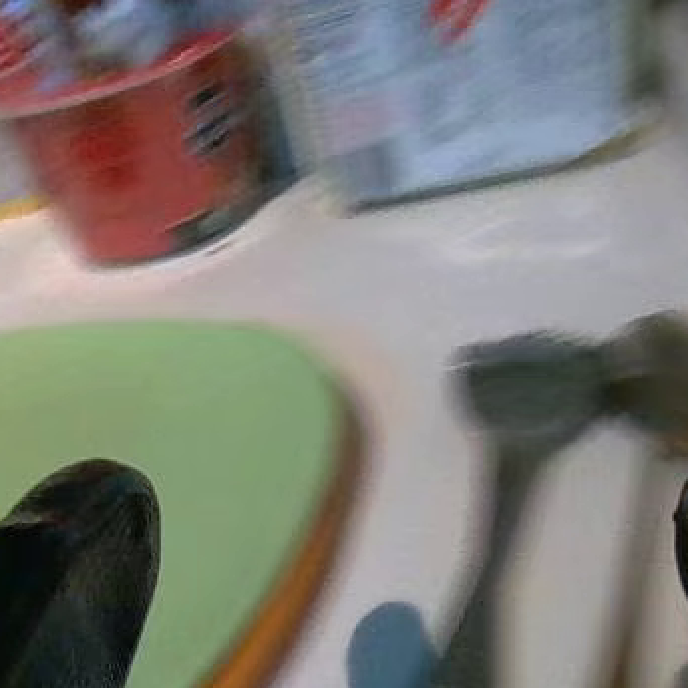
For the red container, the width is 10.1 cm.
